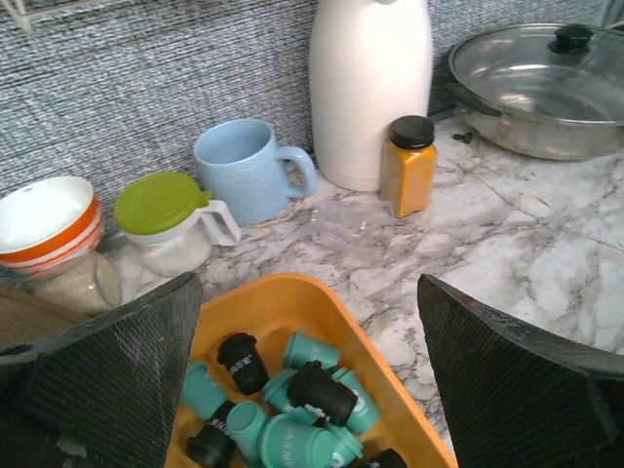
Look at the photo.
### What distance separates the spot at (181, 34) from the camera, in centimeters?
40.6cm

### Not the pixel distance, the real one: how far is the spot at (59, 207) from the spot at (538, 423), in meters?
0.492m

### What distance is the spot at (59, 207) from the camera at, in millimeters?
430mm

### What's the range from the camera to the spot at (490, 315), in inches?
3.9in

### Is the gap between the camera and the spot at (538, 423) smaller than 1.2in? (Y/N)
N

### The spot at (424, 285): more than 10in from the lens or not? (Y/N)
N

